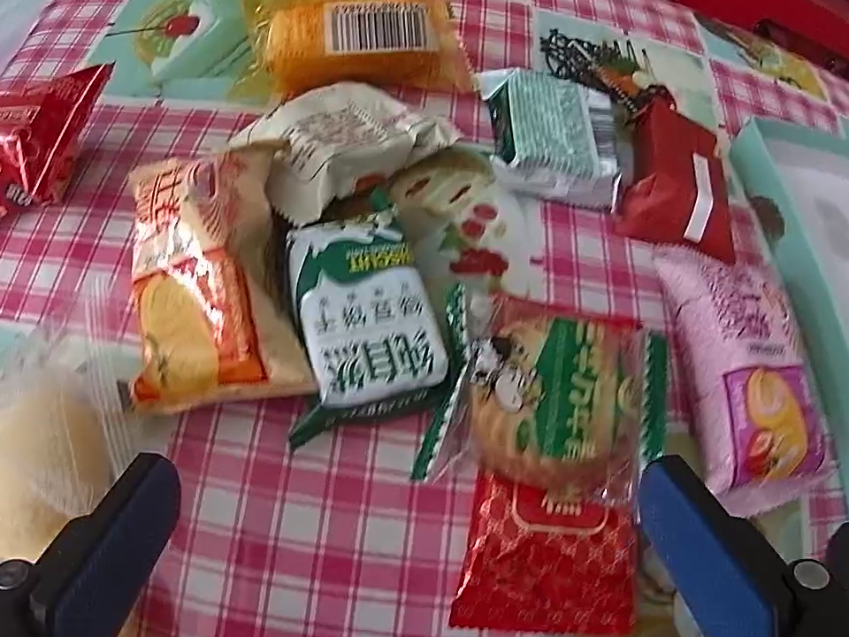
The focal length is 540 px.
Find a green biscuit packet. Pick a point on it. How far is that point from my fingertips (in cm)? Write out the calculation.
Where the fingertips would meet: at (405, 445), depth ~ 13.1 cm
Green biscuit packet: at (366, 320), depth ~ 16.4 cm
Ahead = object depth - fingertip depth = 16.4 - 13.1 = 3.3 cm
Right of the fingertips ~ -1.2 cm
Down from the fingertips ~ -3.0 cm
Total distance = sqrt(ahead**2 + right**2 + down**2) = sqrt(3.3**2 + (-1.2)**2 + (-3.0)**2) = 4.6 cm
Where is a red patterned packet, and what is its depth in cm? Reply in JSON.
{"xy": [548, 568], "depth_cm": 14.8}
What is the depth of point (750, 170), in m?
0.243
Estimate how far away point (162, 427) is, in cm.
16.7
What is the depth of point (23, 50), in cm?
24.5
